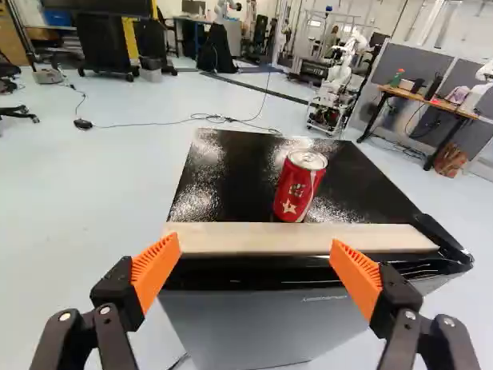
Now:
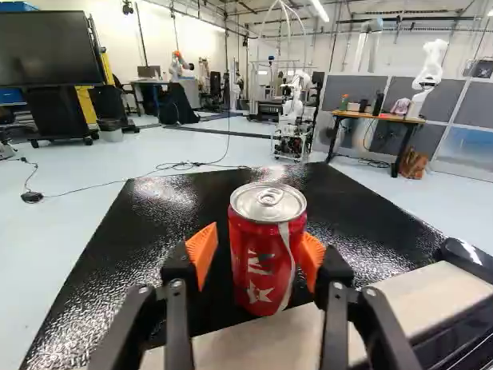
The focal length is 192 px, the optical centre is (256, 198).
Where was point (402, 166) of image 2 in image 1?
[438, 160]
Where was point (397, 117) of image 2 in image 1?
[450, 106]
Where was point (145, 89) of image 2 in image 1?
[187, 26]
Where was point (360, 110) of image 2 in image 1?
[412, 90]
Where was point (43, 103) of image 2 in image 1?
[91, 31]
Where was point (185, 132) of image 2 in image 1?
[221, 82]
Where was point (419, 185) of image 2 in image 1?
[448, 183]
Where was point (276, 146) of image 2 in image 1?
[311, 115]
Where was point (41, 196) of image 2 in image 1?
[91, 125]
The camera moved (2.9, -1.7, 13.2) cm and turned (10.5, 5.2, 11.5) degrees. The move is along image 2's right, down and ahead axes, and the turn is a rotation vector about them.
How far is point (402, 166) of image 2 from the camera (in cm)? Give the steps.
In image 1: (438, 160)
Lens distortion: small
Without the rotation = (438, 160) rotated by (-10.5, -5.2, -11.5) degrees = (396, 167)
Disparity in x = 396 − 402 = -6 px, too small to triangulate
Depth ≈ 264.3 cm
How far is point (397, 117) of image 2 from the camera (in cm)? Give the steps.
In image 1: (450, 106)
Lens distortion: too large to triangulate
Depth ≈ 239.2 cm
